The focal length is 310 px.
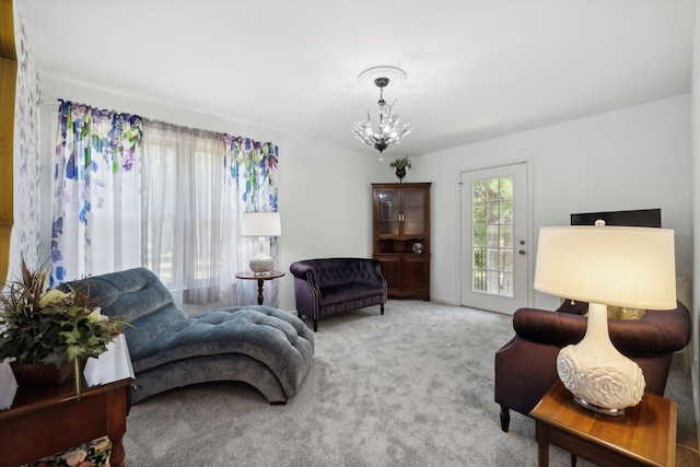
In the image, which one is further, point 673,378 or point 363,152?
point 363,152

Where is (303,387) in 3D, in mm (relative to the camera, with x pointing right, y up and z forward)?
(-350, -1162, 2316)

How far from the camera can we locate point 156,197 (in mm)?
3094

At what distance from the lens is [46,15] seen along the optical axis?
1.87 meters

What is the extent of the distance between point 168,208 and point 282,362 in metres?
2.10

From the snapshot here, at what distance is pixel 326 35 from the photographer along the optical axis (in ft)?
6.68

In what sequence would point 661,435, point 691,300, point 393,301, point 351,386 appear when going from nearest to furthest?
point 661,435 → point 351,386 → point 691,300 → point 393,301

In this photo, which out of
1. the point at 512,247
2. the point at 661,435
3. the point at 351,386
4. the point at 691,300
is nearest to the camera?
the point at 661,435

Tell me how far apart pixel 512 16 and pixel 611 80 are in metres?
1.54

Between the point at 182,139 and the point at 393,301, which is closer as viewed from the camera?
the point at 182,139

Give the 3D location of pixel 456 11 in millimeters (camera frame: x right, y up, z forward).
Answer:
(628, 1307, 1810)

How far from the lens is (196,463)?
5.17 ft

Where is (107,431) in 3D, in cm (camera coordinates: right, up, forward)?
(-83, -68, 105)

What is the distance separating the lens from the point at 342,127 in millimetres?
3939

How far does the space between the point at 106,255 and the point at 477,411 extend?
330 cm

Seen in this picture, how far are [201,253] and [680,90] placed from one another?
4993 millimetres

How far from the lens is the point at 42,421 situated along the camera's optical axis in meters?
0.94

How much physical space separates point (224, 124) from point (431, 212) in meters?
3.38

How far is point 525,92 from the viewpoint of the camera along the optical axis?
290 cm

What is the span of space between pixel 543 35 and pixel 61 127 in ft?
12.4

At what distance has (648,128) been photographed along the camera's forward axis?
317 centimetres

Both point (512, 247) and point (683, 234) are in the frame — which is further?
point (512, 247)

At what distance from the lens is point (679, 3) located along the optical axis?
1.76 metres
